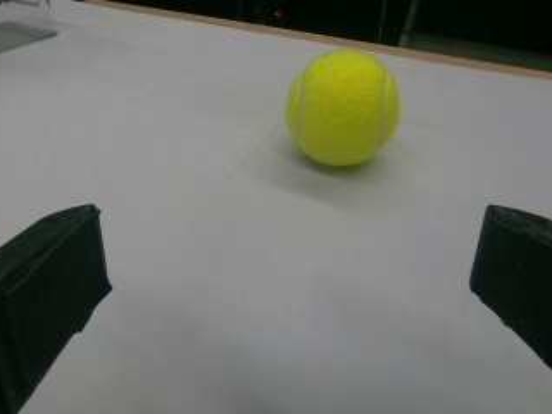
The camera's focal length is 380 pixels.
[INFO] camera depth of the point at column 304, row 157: 245 mm
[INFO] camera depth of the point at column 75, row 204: 197 mm
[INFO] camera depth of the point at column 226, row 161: 237 mm
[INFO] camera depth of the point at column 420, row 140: 270 mm
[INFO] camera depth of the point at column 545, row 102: 332 mm
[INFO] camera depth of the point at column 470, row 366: 141 mm
